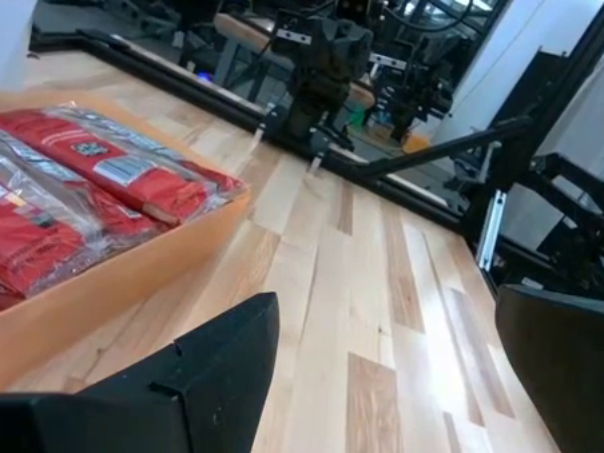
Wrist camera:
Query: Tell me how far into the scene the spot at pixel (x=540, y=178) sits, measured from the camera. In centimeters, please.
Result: 86 centimeters.
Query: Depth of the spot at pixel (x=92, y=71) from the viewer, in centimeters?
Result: 75 centimeters.
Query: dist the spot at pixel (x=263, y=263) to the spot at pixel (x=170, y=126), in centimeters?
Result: 32 centimeters.
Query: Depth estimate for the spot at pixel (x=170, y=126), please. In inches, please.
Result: 27 inches.
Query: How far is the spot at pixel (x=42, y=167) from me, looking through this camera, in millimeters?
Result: 305 millimeters.
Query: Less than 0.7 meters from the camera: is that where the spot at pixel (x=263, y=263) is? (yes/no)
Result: Yes.
